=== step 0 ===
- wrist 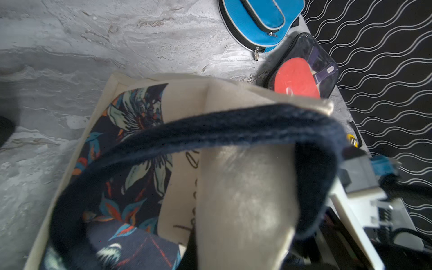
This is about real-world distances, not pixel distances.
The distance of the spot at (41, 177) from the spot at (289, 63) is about 50 centimeters.
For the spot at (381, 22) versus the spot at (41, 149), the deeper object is the spot at (381, 22).
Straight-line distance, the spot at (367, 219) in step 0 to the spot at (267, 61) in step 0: 35 centimeters.
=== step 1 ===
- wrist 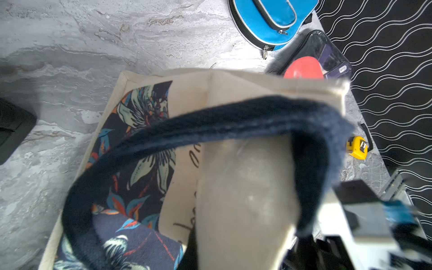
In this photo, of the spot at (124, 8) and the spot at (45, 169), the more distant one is the spot at (124, 8).
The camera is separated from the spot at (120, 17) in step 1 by 28 centimeters.
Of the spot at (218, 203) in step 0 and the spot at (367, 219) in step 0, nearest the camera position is the spot at (218, 203) in step 0.
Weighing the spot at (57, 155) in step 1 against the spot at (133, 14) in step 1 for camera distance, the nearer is the spot at (57, 155) in step 1.
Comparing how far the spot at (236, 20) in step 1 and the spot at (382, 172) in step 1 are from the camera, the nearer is the spot at (236, 20) in step 1.
